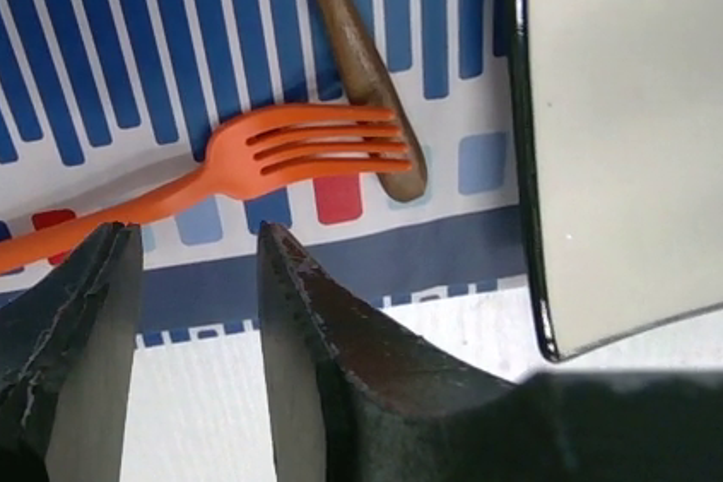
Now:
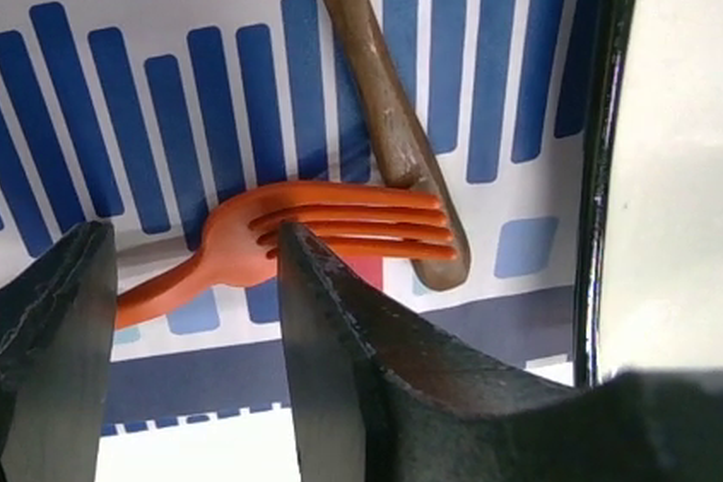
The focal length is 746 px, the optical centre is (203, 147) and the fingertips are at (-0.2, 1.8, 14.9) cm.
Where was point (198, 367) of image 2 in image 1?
[205, 278]
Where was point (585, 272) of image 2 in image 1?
[526, 194]
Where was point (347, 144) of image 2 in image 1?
[321, 65]
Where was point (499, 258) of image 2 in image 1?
[461, 175]
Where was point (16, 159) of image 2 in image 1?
[54, 75]
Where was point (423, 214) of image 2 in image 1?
[382, 128]
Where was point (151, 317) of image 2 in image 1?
[163, 219]
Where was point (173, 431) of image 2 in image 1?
[186, 348]
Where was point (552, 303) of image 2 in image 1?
[510, 221]
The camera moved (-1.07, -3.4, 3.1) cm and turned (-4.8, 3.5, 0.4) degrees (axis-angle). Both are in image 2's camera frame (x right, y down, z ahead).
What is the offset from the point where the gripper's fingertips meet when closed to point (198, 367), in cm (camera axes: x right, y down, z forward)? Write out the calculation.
Same point in image 1: (205, 278)
Lens distortion: small
With the camera's turn undone = (205, 278) rotated by (4.8, -3.5, -0.4) degrees = (160, 215)
Shift in y = 215 - 367 = -152 px
Pixels from centre = 215 - 147 = 68 px
Depth = (focal length * move down - pixels from centre * move ahead) / shift = (746 * (-3.4) - 68 * 3.1) / (-152) = (-2536.4 - 210.8) / (-152) = -2747.2 / (-152) = 18.1 cm
Right of the camera = (x - centre x) * depth / focal length = (198 - 203) * 18.1 / 746 = -0.1 cm
Down from the camera = (y - centre y) * depth / focal length = (367 - 147) * 18.1 / 746 = 5.3 cm
From the fingertips = (right, down, depth) - fingertips = (-0.1, 5.3, 18.1) - (-0.2, 1.8, 14.9) = (0.1, 3.5, 3.2) cm
Between the fingers? no
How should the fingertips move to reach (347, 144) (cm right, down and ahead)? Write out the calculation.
Same point in image 1: (321, 65)
Lens distortion: small
With the camera's turn undone = (321, 65) rotated by (4.8, -3.5, -0.4) degrees = (275, 1)
Shift in y = 1 - 144 = -143 px
Pixels from centre = 1 - 147 = -146 px
Depth = (focal length * move down - pixels from centre * move ahead) / shift = (746 * (-3.4) - (-146) * 3.1) / (-143) = (-2536.4 - (-452.6)) / (-143) = -2083.8 / (-143) = 14.6 cm
Right of the camera = (x - centre x) * depth / focal length = (347 - 203) * 14.6 / 746 = 2.8 cm
Down from the camera = (y - centre y) * depth / focal length = (144 - 147) * 14.6 / 746 = -0.1 cm
From the fingertips = (right, down, depth) - fingertips = (2.8, -0.1, 14.6) - (-0.2, 1.8, 14.9) = (3.0, -1.9, -0.3) cm
Between the fingers? maybe
